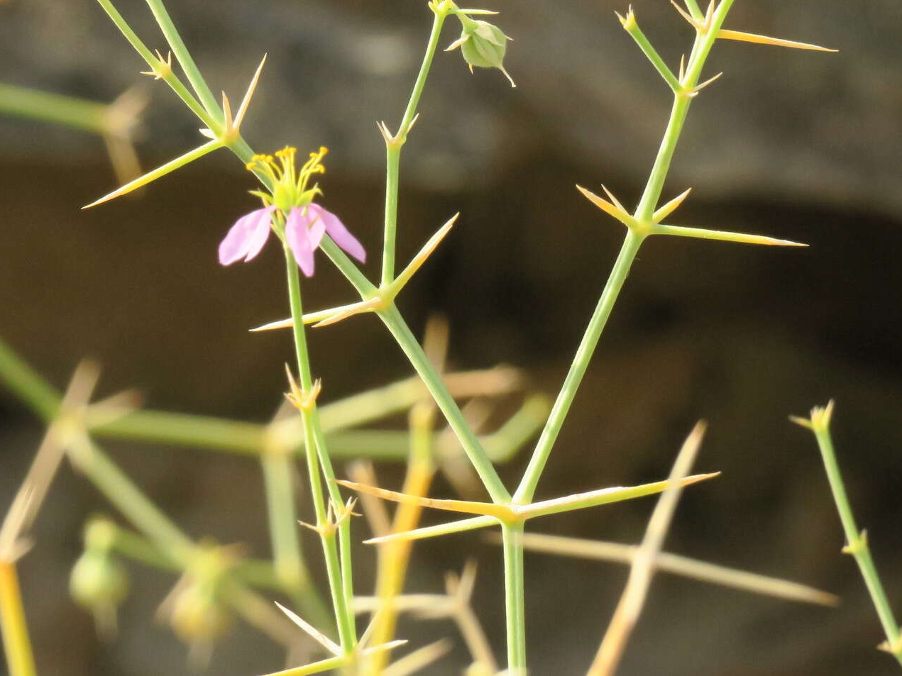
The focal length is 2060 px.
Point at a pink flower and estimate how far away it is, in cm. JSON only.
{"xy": [294, 235], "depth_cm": 17.2}
